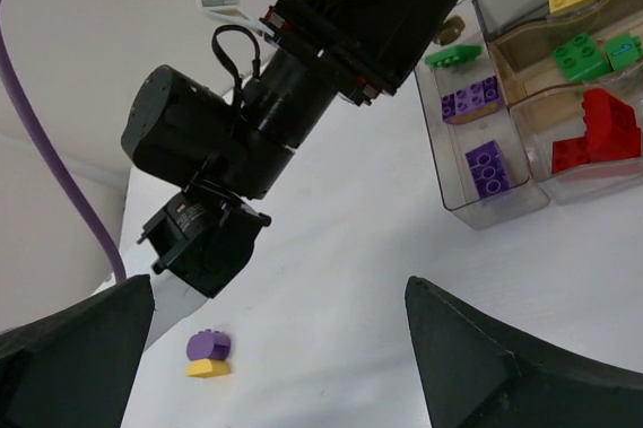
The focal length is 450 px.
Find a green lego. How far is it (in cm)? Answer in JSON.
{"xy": [582, 62], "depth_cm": 40.0}
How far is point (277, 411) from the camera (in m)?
0.543
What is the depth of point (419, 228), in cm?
48.7
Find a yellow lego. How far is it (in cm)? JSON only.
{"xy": [200, 368], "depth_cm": 61.9}
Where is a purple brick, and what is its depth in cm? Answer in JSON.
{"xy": [208, 344], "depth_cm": 62.1}
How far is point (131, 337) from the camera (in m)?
0.130
